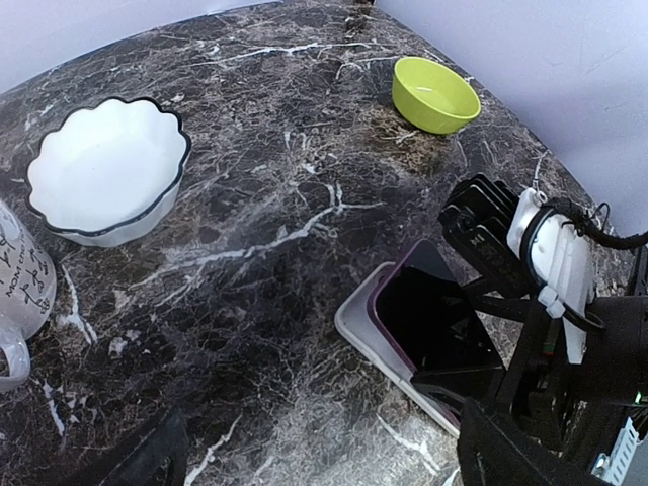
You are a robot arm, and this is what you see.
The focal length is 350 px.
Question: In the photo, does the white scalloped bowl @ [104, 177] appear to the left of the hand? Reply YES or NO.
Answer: YES

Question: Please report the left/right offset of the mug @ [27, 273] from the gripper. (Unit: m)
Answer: 0.184 meters left, more or less.

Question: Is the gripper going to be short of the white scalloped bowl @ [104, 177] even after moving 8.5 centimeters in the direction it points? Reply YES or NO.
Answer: YES

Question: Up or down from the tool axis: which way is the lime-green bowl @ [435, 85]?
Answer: Go up.

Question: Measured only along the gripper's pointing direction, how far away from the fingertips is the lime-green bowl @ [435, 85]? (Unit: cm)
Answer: Approximately 38.5 centimeters.

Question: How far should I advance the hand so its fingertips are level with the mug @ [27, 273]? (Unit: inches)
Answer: Close to 3.2 inches.

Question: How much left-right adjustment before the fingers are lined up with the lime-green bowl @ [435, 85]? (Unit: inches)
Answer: For the lime-green bowl @ [435, 85]: 5.9 inches right.

